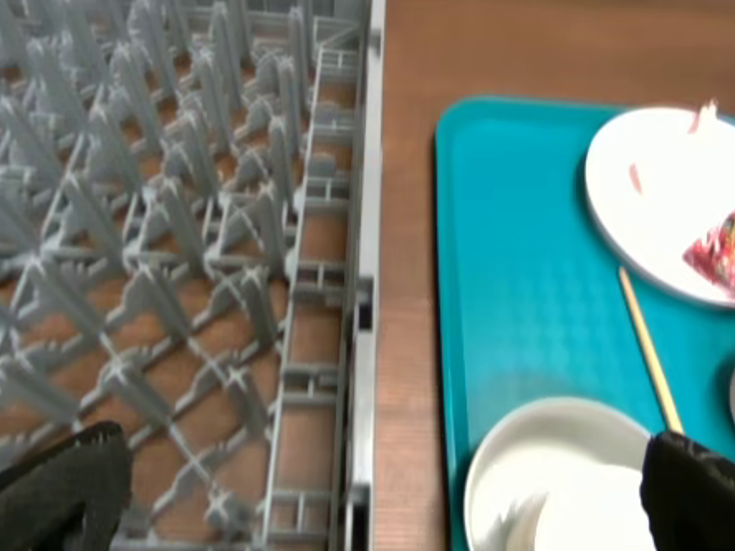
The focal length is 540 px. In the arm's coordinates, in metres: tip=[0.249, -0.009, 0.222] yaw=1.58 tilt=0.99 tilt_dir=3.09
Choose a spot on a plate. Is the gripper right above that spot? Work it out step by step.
Plate: pixel (654, 219)
Where the gripper would land: (351, 519)
Error right in the picture ≈ 0.230 m
Error up in the picture ≈ 0.224 m
Picture right, in the arm's axes = (cos(yaw), sin(yaw)) = (cos(1.58), sin(1.58)) = (-0.009, 1.000)
Picture up, in the arm's axes = (-sin(yaw), cos(yaw)) = (-1.000, -0.009)
Move = error right * picture right + error up * picture up = 0.230 * (-0.009, 1.000) + 0.224 * (-1.000, -0.009) = (-0.226, 0.228) m
New position = tip + move = (0.249, -0.009) + (-0.226, 0.228) = (0.023, 0.219) m
Distance to move = sqrt((-0.226)^2 + 0.228^2) = 0.321 m
Lined up (within 0.02 m)? 0.321 >= 0.02, so no
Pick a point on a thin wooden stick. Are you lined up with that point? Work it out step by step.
Thin wooden stick: pixel (654, 366)
Where the gripper would land: (351, 519)
Error right in the picture ≈ 0.200 m
Error up in the picture ≈ 0.103 m
Picture right, in the arm's axes = (cos(yaw), sin(yaw)) = (cos(1.58), sin(1.58)) = (-0.009, 1.000)
Picture up, in the arm's axes = (-sin(yaw), cos(yaw)) = (-1.000, -0.009)
Move = error right * picture right + error up * picture up = 0.200 * (-0.009, 1.000) + 0.103 * (-1.000, -0.009) = (-0.105, 0.199) m
New position = tip + move = (0.249, -0.009) + (-0.105, 0.199) = (0.144, 0.190) m
Distance to move = sqrt((-0.105)^2 + 0.199^2) = 0.225 m
Lined up (within 0.02 m)? 0.225 >= 0.02, so no
